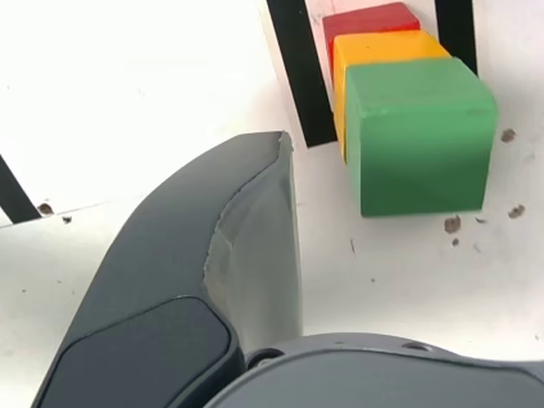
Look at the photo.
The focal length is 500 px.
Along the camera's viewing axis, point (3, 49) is 253 millimeters out.
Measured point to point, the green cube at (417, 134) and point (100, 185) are 209 millimeters apart.
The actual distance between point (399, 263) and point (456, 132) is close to 195 millimeters.
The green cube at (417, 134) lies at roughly 145 millimeters from the camera.
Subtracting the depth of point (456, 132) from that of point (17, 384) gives 255 millimeters.
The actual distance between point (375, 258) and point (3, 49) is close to 244 millimeters.
